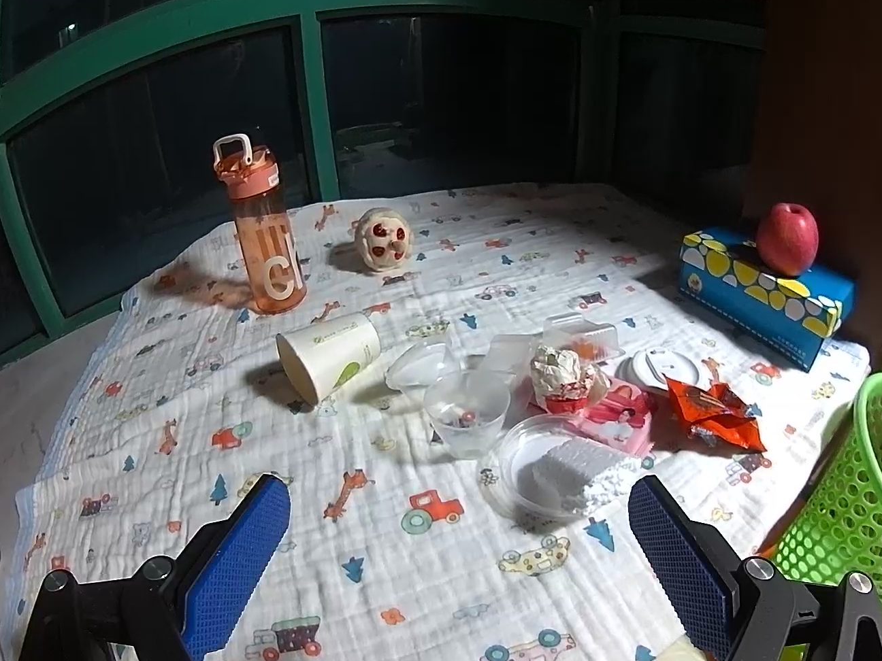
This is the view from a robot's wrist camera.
If the arm adds an item to the right end of the row formed by the white foam chunk and the white paper cup, which one does it go next to, the white paper cup or the white foam chunk?
Answer: The white foam chunk
Which side of the white paper cup would I tap, left or right as seen in the image, to move it closer to the white foam chunk?
Answer: Left
If objects in the photo were listed from top to bottom, which of the white foam chunk or the white paper cup would come earlier?
Answer: The white paper cup
